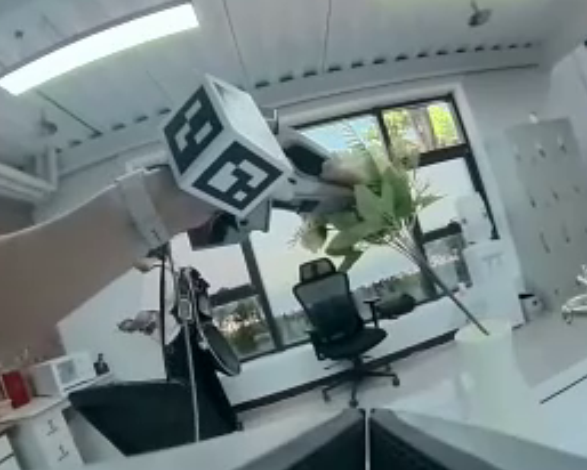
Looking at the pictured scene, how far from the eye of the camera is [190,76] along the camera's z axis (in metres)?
2.813

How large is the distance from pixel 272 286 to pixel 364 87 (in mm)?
2150

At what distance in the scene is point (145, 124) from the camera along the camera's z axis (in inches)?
129.29

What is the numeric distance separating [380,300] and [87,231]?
9.807 feet

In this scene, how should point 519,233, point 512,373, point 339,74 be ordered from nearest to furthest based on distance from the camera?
point 512,373 → point 519,233 → point 339,74

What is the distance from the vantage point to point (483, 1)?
2341 mm

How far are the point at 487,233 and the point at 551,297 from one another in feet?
2.792

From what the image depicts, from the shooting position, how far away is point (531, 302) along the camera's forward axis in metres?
2.592

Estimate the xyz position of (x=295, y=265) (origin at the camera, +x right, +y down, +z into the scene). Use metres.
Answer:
(0.017, 0.297, 3.342)

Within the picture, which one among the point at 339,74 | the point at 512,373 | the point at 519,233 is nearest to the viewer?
the point at 512,373

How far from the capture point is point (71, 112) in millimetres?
2758

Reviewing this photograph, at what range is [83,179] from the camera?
3.349 metres

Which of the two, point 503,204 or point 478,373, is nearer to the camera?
point 478,373

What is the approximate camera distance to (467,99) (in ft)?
10.255

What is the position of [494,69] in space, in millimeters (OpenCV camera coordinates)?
(2118, -1864, 3140)

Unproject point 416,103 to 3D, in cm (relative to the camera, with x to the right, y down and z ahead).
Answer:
(125.4, -140.6, 333.9)

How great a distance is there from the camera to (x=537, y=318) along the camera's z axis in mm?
2547

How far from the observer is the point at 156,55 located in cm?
242.3

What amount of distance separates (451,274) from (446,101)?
187.3cm

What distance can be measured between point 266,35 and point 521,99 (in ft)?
8.975

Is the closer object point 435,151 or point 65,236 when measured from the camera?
point 65,236

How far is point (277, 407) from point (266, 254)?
1422 mm
